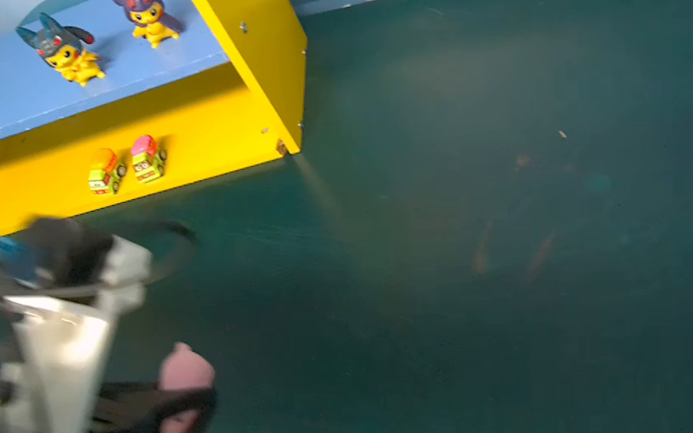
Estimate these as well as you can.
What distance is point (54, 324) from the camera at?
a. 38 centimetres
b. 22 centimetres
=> b.
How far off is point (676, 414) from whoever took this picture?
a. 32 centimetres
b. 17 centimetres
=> a.
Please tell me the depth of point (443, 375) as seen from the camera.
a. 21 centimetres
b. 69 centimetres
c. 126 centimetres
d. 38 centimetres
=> d.
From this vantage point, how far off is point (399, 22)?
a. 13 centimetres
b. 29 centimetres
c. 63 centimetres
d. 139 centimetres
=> c.
